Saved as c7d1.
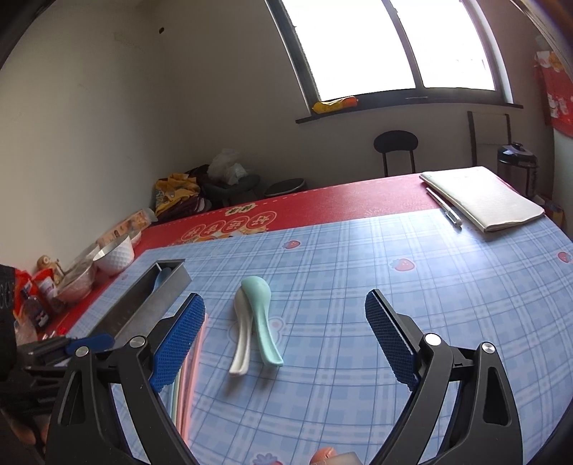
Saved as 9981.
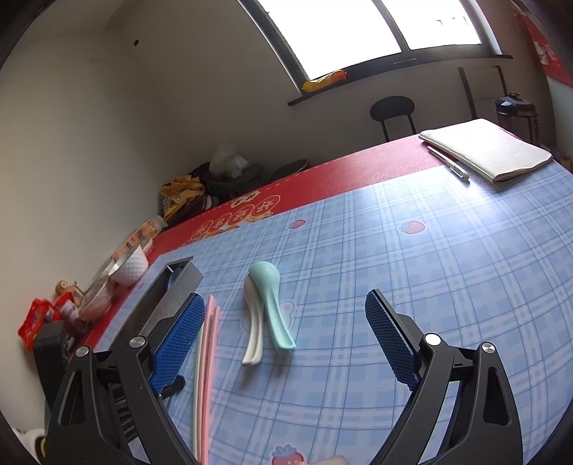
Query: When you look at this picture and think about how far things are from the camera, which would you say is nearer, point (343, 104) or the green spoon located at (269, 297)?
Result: green spoon located at (269, 297)
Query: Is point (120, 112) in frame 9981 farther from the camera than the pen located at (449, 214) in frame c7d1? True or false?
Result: True
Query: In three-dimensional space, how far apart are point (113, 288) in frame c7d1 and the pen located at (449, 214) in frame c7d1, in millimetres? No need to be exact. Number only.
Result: 736
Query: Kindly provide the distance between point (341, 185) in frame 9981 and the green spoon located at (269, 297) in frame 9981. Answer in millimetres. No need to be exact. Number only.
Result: 260
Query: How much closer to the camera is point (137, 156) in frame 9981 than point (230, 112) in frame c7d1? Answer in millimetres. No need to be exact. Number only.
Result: 190
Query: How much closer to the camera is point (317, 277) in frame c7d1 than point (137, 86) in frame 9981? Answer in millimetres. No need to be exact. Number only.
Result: 723
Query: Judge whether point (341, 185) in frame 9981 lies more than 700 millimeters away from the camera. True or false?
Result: False
